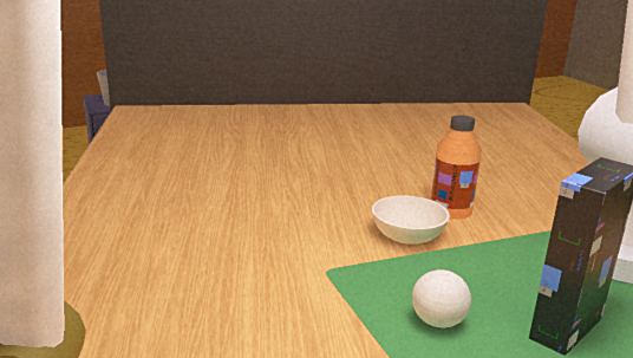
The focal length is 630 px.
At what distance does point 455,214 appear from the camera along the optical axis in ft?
2.860

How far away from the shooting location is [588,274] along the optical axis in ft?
1.932

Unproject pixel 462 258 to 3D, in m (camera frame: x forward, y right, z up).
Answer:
(0.778, 0.173, -0.095)

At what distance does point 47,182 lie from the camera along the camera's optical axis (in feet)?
1.212

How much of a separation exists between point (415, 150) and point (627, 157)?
0.440 m

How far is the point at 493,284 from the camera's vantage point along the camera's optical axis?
28.64 inches

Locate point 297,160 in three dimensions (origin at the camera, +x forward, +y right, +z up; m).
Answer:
(1.056, -0.034, 0.032)

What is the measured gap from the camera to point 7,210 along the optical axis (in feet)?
1.189

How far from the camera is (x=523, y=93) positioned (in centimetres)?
139.0

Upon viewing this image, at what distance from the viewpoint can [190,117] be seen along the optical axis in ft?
4.101

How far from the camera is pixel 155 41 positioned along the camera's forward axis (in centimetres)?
126.7

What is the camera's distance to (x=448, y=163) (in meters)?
0.848

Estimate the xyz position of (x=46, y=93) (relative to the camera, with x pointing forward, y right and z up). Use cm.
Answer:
(34.9, -15.4, 4.9)
